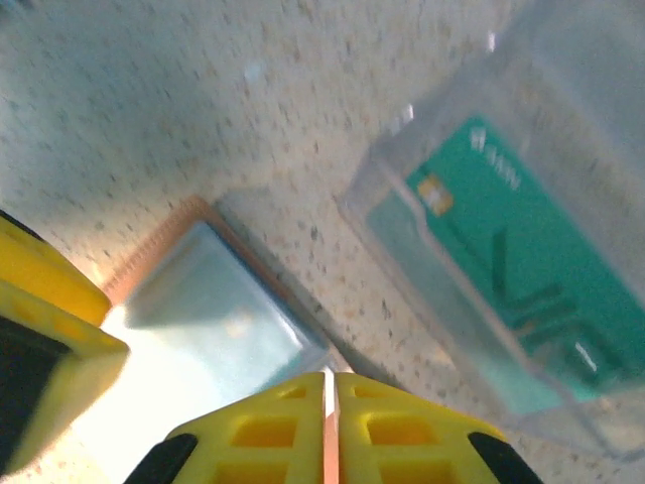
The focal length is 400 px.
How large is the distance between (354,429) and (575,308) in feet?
0.275

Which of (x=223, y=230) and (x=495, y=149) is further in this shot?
(x=223, y=230)

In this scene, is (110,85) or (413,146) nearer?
(413,146)

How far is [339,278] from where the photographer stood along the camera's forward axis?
6.06 inches

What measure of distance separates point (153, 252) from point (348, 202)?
0.268 ft

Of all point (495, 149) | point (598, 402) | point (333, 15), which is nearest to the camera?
point (495, 149)

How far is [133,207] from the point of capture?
0.170m

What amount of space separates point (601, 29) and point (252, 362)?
0.173 m

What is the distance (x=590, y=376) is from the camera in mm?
120

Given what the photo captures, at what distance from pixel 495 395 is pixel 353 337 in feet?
0.183

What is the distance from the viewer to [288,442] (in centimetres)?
7.1

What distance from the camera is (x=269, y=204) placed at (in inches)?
6.28

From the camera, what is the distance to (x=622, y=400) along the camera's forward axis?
13.6 cm

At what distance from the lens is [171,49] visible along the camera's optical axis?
169 mm

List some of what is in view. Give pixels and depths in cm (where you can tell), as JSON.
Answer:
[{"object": "clear case", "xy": [393, 182]}, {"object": "teal card", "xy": [504, 272], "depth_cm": 12.2}]

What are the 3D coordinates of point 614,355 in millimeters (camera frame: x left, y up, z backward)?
(-83, -31, -111)

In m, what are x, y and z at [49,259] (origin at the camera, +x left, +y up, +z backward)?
(0.097, -0.005, -0.138)

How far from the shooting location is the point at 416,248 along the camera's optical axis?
0.489 feet
